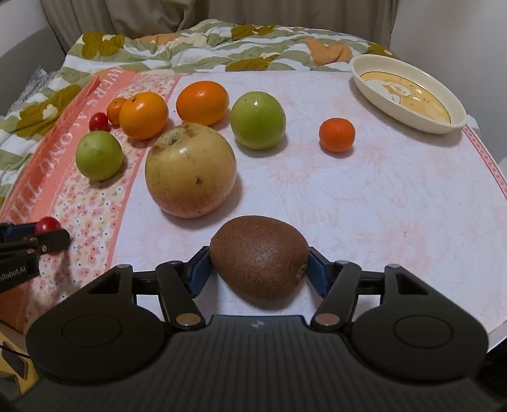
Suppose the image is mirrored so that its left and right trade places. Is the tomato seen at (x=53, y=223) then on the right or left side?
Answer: Right
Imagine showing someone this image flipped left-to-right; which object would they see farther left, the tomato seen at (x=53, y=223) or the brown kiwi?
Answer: The brown kiwi
